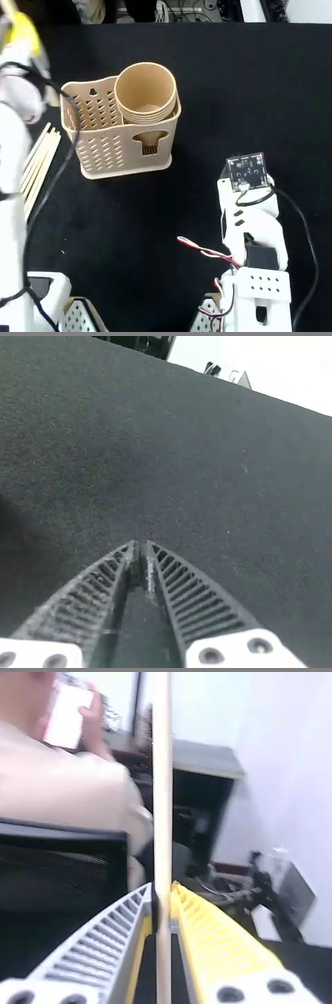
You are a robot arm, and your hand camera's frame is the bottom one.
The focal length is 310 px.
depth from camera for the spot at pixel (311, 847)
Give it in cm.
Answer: Roughly 123 centimeters.
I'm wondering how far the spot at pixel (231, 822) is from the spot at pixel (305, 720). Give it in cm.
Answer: Roughly 65 centimeters.
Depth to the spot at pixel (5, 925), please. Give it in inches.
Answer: Roughly 19 inches.
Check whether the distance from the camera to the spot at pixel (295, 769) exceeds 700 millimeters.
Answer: Yep.
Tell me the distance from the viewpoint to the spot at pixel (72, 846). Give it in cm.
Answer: Roughly 44 centimeters.
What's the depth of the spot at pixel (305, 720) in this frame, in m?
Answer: Roughly 1.33 meters.
